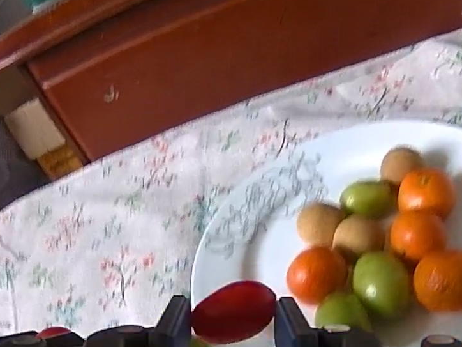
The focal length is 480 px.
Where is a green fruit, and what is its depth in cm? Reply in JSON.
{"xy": [383, 286], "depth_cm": 21.2}
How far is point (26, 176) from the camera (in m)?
0.636
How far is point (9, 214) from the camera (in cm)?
47.5
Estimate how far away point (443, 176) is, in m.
0.245
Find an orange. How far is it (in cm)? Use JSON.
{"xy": [447, 278], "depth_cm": 19.5}
